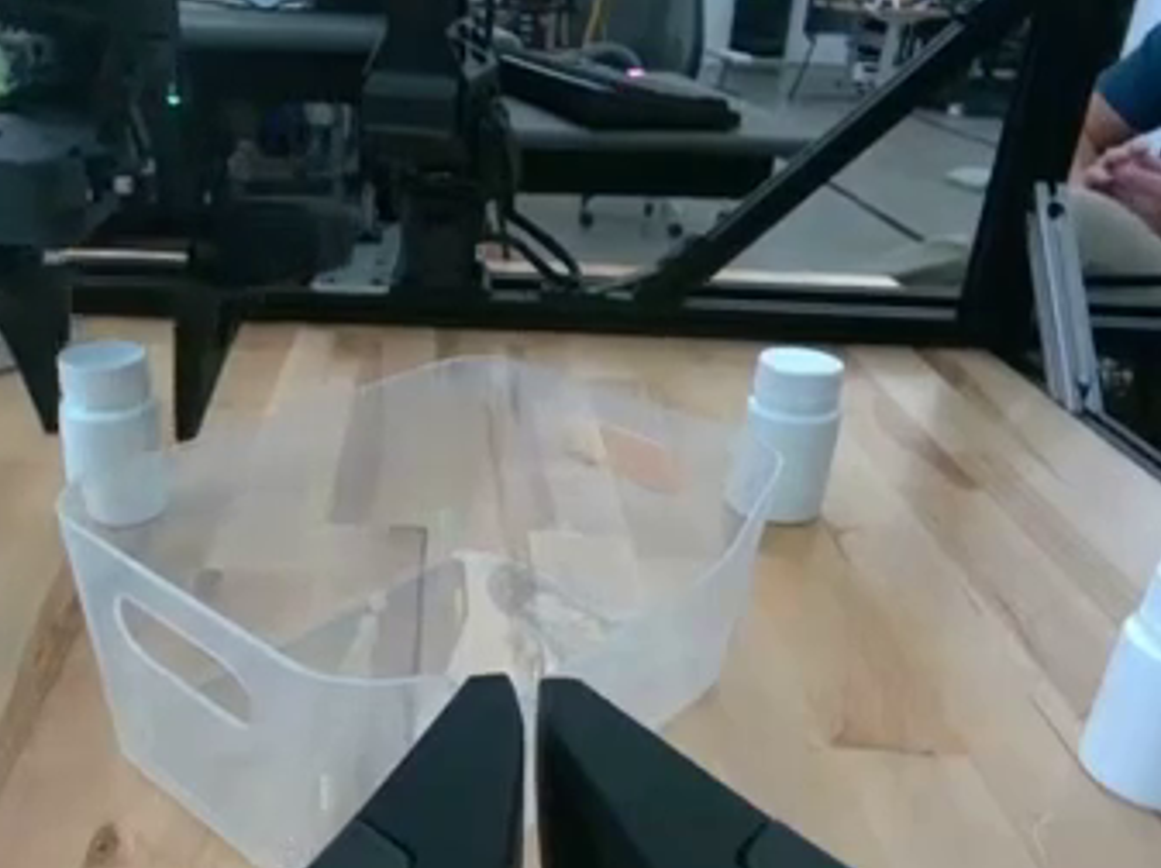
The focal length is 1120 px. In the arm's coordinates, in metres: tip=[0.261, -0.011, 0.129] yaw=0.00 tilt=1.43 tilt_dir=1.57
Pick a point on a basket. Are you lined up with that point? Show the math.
Basket: at (418, 625)
Going straight down, the gripper lands: below the picture
Error right in the picture ≈ -0.008 m
Error up in the picture ≈ 0.250 m
Picture right, in the arm's axes = (cos(yaw), sin(yaw)) = (cos(0.00), sin(0.00)) = (1.000, 0.000)
Picture up, in the arm's axes = (-sin(yaw), cos(yaw)) = (0.000, 1.000)
Move = error right × picture right + error up × picture up = -0.008 × (1.000, 0.000) + 0.250 × (0.000, 1.000) = (-0.008, 0.250) m
New position = tip + move = (0.261, -0.011) + (-0.008, 0.250) = (0.253, 0.239) m
Distance to move = √((-0.008)² + 0.250²) = 0.250 m
Lined up (within 0.02 m)? 0.250 ≥ 0.02, so no
